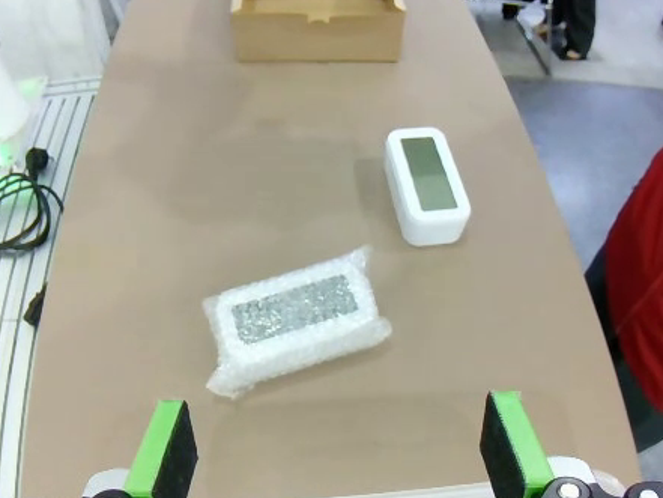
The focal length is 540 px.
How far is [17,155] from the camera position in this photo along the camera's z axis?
0.828 metres

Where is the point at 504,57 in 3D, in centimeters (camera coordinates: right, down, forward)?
(78.3, -86.7, 230.4)

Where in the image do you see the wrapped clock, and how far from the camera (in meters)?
(295, 321), 0.476 meters

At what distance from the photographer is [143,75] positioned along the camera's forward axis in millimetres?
748

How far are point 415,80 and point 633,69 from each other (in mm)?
2243

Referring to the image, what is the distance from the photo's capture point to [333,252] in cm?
58.6

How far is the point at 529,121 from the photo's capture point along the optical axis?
81.70 inches

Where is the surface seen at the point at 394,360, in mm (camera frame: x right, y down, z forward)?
(60, 106, 516)

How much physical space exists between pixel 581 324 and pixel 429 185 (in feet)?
0.731

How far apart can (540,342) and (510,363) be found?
43mm

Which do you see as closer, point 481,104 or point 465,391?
point 465,391

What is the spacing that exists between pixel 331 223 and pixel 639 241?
40.1 cm

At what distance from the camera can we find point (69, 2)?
1682mm

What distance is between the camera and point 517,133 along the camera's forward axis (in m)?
0.704

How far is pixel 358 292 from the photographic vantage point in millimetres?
492

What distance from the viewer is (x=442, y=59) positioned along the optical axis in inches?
31.20

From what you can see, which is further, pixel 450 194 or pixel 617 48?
pixel 617 48

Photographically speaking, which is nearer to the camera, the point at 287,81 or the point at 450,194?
the point at 450,194
